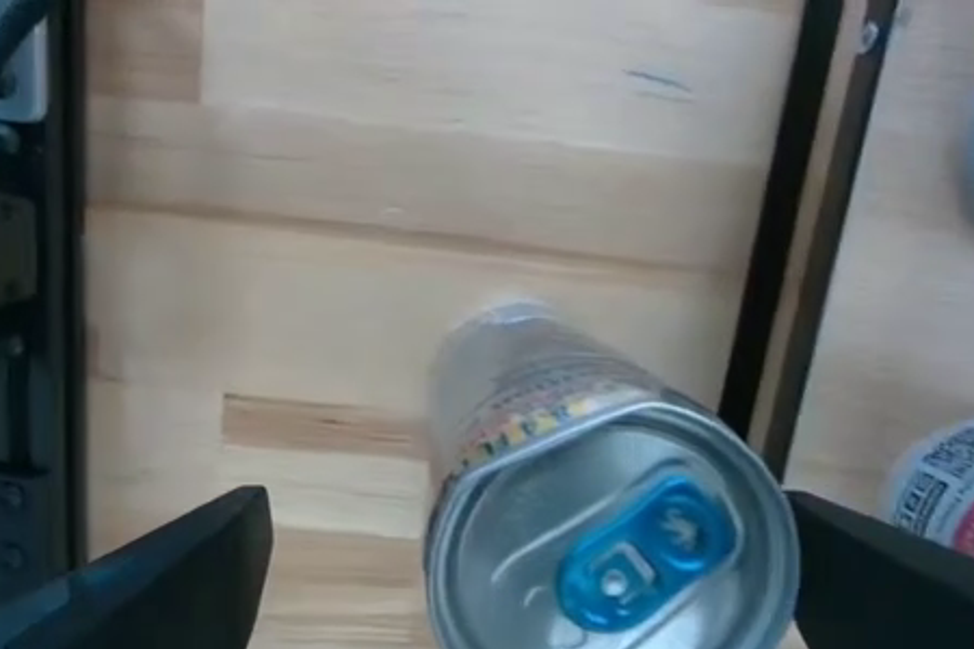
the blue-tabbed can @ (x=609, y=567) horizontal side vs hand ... right
